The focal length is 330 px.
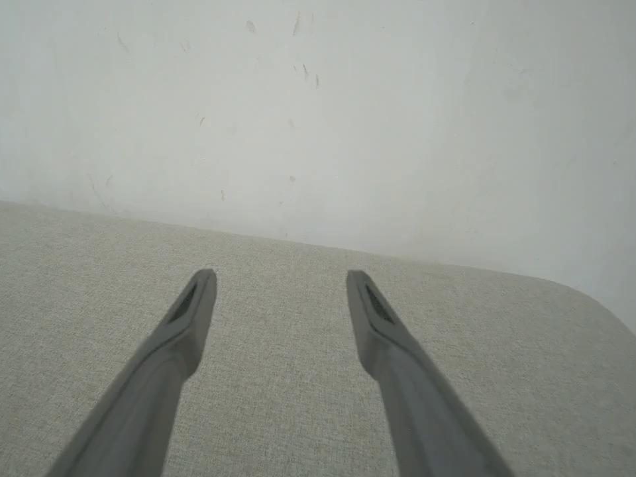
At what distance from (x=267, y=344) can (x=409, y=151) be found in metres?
0.36

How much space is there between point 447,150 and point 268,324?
37.2cm

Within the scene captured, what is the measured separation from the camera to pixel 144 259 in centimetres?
35.8

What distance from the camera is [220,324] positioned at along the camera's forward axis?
0.29 metres

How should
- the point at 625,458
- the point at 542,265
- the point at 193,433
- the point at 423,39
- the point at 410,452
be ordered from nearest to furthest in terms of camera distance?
the point at 410,452 → the point at 193,433 → the point at 625,458 → the point at 423,39 → the point at 542,265

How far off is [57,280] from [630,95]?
0.72 meters

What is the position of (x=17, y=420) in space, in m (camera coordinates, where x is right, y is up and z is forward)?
(-0.199, -0.121, 0.190)

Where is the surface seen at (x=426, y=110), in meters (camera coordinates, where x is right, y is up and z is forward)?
(0.150, 0.178, 0.471)

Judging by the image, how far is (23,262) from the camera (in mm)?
323

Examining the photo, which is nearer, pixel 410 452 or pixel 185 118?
pixel 410 452

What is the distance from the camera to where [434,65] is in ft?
1.44

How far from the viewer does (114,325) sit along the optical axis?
0.873 feet

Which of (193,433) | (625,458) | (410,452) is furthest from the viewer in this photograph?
(625,458)

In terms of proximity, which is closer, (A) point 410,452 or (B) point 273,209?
(A) point 410,452

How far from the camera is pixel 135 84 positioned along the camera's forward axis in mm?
481

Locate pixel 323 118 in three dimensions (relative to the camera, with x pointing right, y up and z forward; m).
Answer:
(0.007, 0.178, 0.489)

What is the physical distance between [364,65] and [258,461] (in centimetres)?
45.7

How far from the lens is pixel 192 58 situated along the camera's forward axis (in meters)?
0.46

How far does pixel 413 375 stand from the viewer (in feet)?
0.23

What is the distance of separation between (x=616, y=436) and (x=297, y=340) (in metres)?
0.26

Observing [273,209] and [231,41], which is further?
[273,209]

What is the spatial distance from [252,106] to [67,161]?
1.266 feet

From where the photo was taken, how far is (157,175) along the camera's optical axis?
56.4 cm
